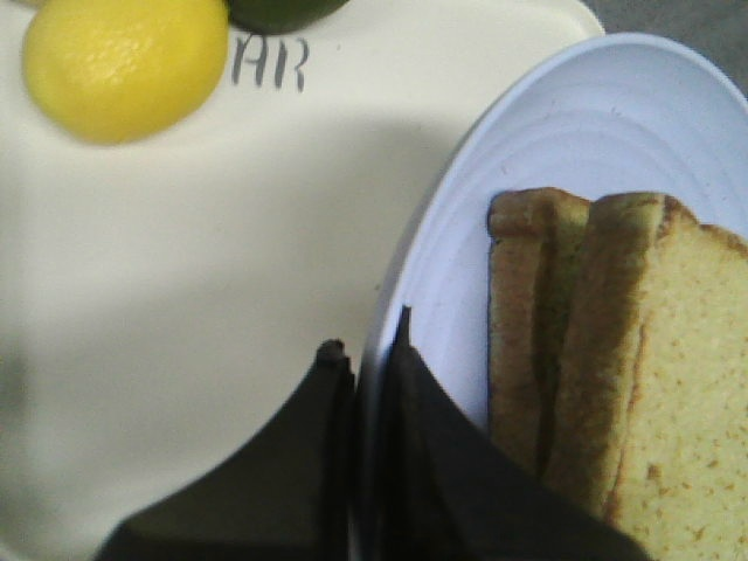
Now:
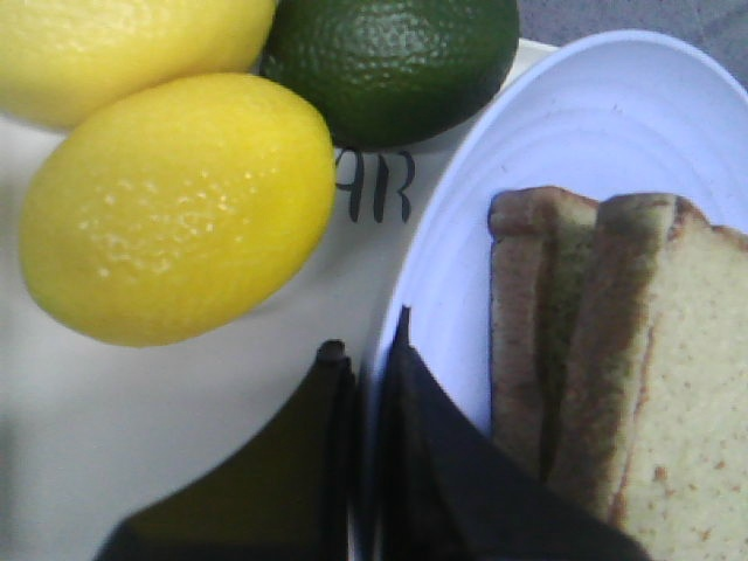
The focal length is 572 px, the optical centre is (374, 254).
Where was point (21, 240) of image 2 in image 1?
[23, 63]
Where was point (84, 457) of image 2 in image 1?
[71, 217]
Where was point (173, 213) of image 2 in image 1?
[113, 45]
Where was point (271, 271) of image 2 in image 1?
[182, 92]
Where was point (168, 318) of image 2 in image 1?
[115, 113]
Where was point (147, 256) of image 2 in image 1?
[99, 70]
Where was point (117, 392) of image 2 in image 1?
[90, 181]
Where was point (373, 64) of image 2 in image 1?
out of view
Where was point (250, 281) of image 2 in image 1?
[168, 96]
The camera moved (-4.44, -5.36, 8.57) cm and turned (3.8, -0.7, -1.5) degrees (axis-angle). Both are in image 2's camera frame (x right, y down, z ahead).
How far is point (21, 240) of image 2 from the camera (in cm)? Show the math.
In image 1: (23, 63)
Lens distortion: small
Without the rotation = (23, 63) rotated by (-3.8, 0.7, 1.5) degrees = (44, 97)
Parallax in y = 97 − 240 = -143 px
Pixels from centre = 97 − 254 = -157 px
Depth = (focal length × move down − pixels from centre × move ahead) ÷ parallax = (572 × (-5.36) − (-157) × 8.57) ÷ (-143) = (-3065.92 − (-1345.49)) ÷ (-143) = -1720.43 ÷ (-143) = 12.0 cm
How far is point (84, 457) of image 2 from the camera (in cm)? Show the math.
In image 1: (71, 217)
Lens distortion: small
Without the rotation = (71, 217) rotated by (-3.8, 0.7, 1.5) degrees = (81, 247)
Parallax in y = 247 − 457 = -210 px
Pixels from centre = 247 − 254 = -7 px
Depth = (focal length × move down − pixels from centre × move ahead) ÷ parallax = (572 × (-5.36) − (-7) × 8.57) ÷ (-210) = (-3065.92 − (-59.99)) ÷ (-210) = -3005.93 ÷ (-210) = 14.3 cm
